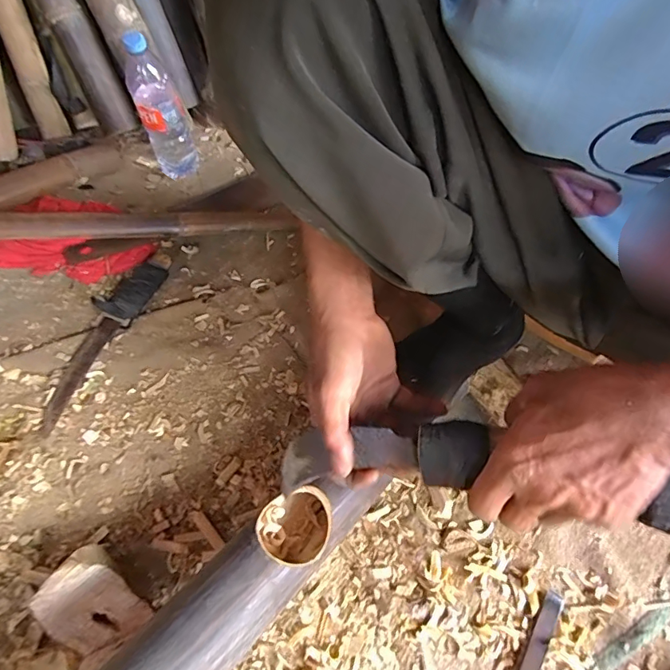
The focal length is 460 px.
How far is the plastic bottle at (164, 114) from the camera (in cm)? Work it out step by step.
Endpoints: (128, 30), (188, 174)
True span ~ 26.6 cm
Span in pixels = sqrt((188 - 128)**2 + (174 - 30)**2) = 156 px
Distance = focal length * true span / span in pixels = 460 * 26.6 / 156 = 78.4 cm
